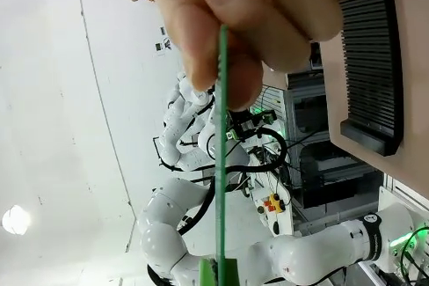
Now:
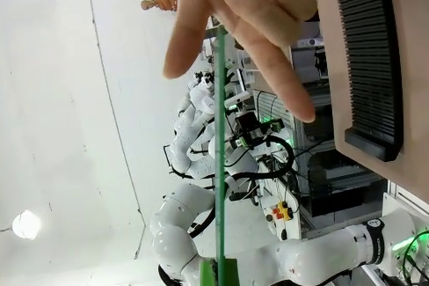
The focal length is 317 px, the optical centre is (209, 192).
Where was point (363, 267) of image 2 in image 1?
[359, 264]
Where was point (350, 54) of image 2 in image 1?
[346, 43]
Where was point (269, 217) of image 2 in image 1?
[260, 209]
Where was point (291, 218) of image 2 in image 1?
[283, 211]
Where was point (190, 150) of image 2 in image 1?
[179, 142]
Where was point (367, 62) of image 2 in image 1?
[365, 51]
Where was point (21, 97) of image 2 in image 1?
[9, 91]
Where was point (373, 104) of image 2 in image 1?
[371, 95]
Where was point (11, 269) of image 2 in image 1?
[2, 265]
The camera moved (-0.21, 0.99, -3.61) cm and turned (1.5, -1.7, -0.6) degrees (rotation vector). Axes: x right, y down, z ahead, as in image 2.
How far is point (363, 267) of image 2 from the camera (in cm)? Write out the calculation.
Same point in image 1: (359, 264)
Lens distortion: too large to triangulate
Estimated depth ≈ 99.6 cm
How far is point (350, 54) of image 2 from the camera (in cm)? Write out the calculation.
Same point in image 1: (346, 43)
Lens distortion: too large to triangulate
Estimated depth ≈ 63.0 cm
